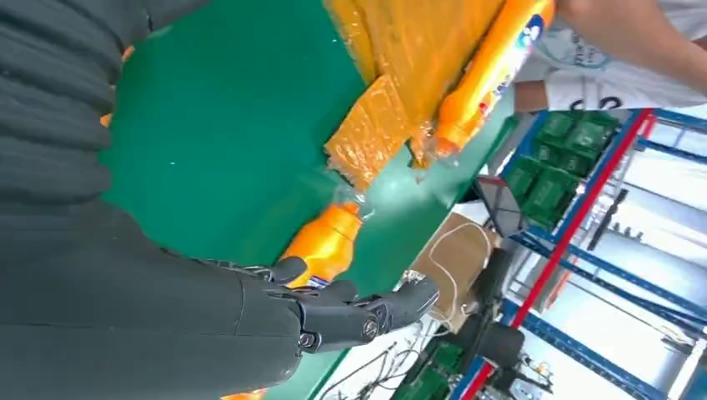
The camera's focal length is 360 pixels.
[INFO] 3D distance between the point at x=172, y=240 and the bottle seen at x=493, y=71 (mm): 475
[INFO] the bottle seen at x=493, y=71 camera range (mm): 522
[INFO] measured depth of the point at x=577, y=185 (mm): 2477
